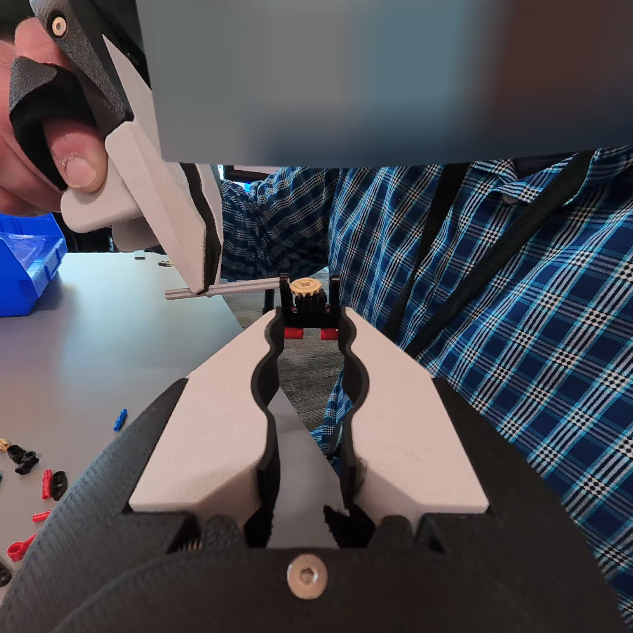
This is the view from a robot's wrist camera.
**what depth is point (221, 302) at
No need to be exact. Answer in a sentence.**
The distance between the lens and point (221, 302) is 21 in.

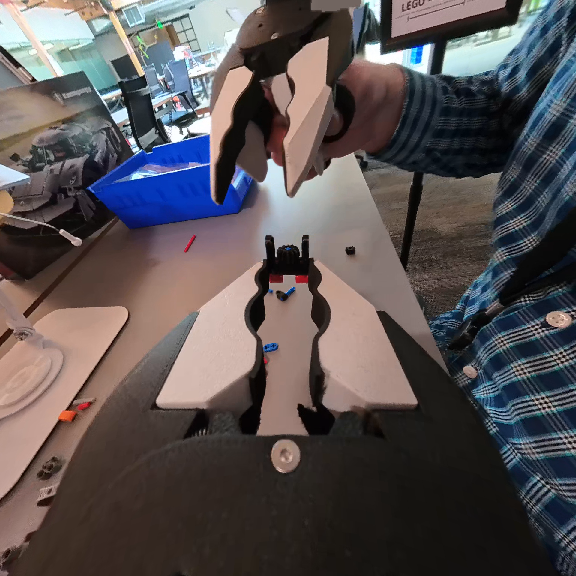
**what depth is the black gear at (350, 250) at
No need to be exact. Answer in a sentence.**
The distance between the lens and the black gear at (350, 250) is 13 in.

